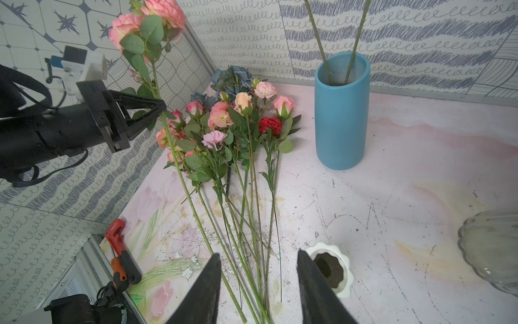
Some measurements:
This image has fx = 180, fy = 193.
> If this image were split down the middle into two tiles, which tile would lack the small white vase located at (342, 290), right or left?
Left
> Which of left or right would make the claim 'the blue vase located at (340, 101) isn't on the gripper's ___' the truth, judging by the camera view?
Left
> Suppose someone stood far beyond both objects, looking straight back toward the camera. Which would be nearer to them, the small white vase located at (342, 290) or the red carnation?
The red carnation
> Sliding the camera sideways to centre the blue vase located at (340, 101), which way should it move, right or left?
Right
